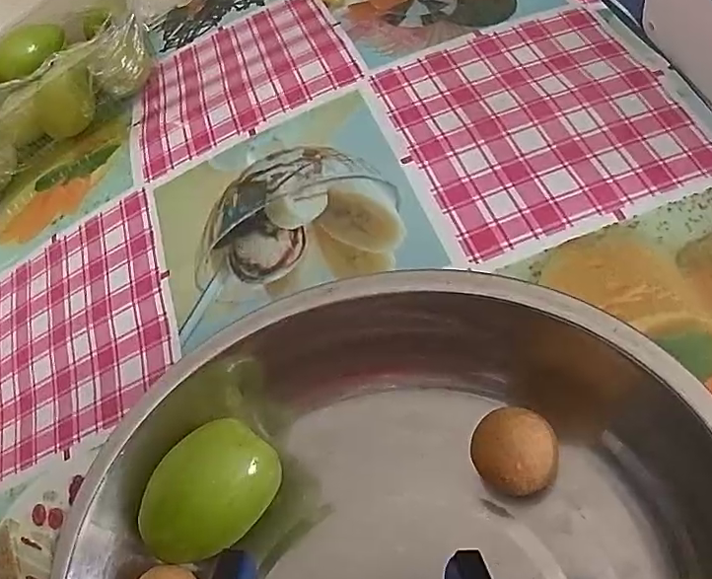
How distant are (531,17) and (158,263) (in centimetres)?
22.5

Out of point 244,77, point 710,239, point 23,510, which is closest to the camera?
point 710,239

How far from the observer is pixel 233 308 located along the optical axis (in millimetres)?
248

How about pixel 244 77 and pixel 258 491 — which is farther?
pixel 244 77

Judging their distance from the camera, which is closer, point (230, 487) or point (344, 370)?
point (230, 487)

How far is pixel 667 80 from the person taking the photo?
0.807ft

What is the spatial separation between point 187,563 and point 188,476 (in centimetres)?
3.6

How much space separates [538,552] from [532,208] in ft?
0.42

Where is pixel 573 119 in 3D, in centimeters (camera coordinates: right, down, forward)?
(9.4, -7.7, 24.7)

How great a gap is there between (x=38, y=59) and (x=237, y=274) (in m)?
0.23

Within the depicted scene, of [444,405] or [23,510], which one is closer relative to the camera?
[444,405]

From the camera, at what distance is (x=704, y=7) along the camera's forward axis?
211 millimetres

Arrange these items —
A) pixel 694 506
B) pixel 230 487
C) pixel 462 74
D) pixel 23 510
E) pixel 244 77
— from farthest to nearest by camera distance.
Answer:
1. pixel 244 77
2. pixel 462 74
3. pixel 23 510
4. pixel 230 487
5. pixel 694 506

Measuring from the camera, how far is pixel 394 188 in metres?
0.25

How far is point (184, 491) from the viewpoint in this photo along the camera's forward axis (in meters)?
0.18

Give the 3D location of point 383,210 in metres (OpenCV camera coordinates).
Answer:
(0.011, -0.033, 0.250)

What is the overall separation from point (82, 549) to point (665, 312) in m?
0.22

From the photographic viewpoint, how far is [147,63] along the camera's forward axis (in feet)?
1.13

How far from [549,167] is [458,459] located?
0.13m

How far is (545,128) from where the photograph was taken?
0.25m

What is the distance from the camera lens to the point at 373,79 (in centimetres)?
29.2

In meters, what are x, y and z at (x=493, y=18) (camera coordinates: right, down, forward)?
(0.071, -0.146, 0.293)

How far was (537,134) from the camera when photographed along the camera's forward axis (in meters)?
0.25
